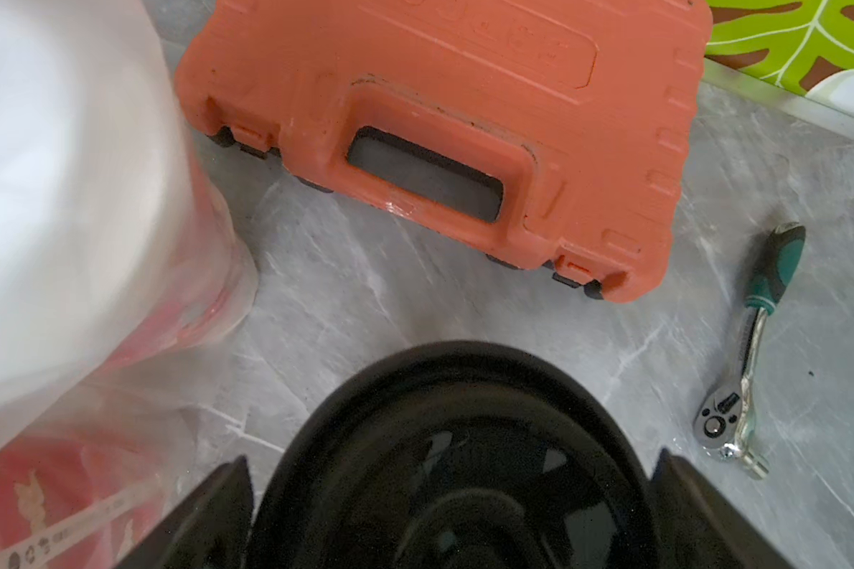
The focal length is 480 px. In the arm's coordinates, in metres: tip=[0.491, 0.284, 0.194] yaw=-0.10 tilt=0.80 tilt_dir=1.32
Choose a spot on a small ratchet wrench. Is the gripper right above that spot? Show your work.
Small ratchet wrench: pixel (723, 423)
Spot straight below the gripper: (443, 490)
Offset right in the image ≈ 0.187 m
Offset up in the image ≈ 0.004 m
Image right, in the arm's axes = (cos(yaw), sin(yaw)) = (cos(-0.10), sin(-0.10)) = (0.995, -0.100)
Image up, in the arm's axes = (-sin(yaw), cos(yaw)) = (0.100, 0.995)
Move = offset right × image right + offset up × image up = 0.187 × (0.995, -0.100) + 0.004 × (0.100, 0.995) = (0.186, -0.015) m
Goal = tip + move = (0.491, 0.284) + (0.186, -0.015) = (0.677, 0.269) m
Length of the move = √(0.186² + (-0.015)²) = 0.187 m
Lined up (within 0.02 m)? 0.187 ≥ 0.02, so no
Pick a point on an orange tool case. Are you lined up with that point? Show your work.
Orange tool case: pixel (412, 13)
Spot straight below the gripper: (443, 490)
Offset right in the image ≈ -0.001 m
Offset up in the image ≈ 0.199 m
Image right, in the arm's axes = (cos(yaw), sin(yaw)) = (cos(-0.10), sin(-0.10)) = (0.995, -0.100)
Image up, in the arm's axes = (-sin(yaw), cos(yaw)) = (0.100, 0.995)
Move = offset right × image right + offset up × image up = -0.001 × (0.995, -0.100) + 0.199 × (0.100, 0.995) = (0.019, 0.198) m
Goal = tip + move = (0.491, 0.284) + (0.019, 0.198) = (0.510, 0.482) m
Length of the move = √(0.019² + 0.198²) = 0.199 m
Lined up (within 0.02 m)? 0.199 ≥ 0.02, so no
